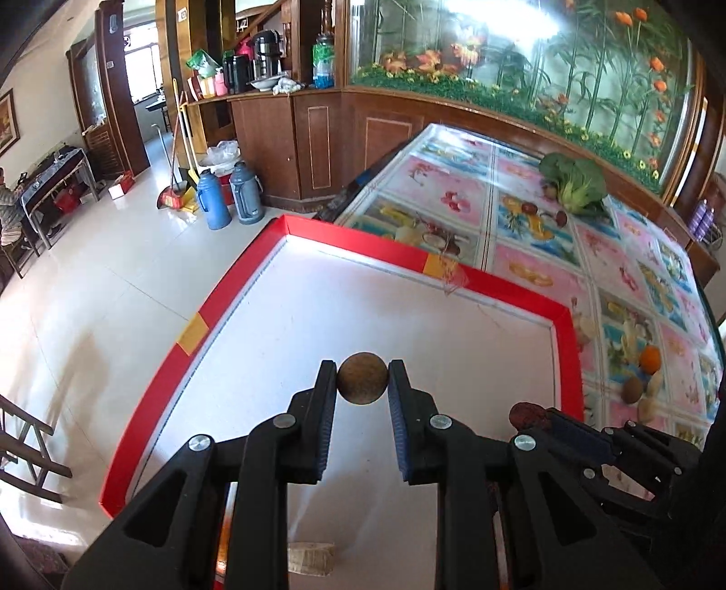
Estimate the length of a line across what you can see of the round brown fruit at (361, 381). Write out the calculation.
Actual span ≈ 2.3 cm
Endpoints: (357, 405), (367, 352)
Apparent span = √((367 − 357)² + (405 − 352)²) = 54 px
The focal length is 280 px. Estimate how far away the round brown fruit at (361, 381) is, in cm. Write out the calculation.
Distance from the camera = focal length × actual span / apparent span = 280 × 2.3 / 54 = 11.9 cm
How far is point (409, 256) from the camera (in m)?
0.214
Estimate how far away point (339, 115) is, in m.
1.171
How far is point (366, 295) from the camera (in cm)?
21.0
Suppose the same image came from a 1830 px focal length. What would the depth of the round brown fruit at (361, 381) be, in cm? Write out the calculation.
Distance from the camera = focal length × actual span / apparent span = 1830 × 2.3 / 54 = 77.9 cm
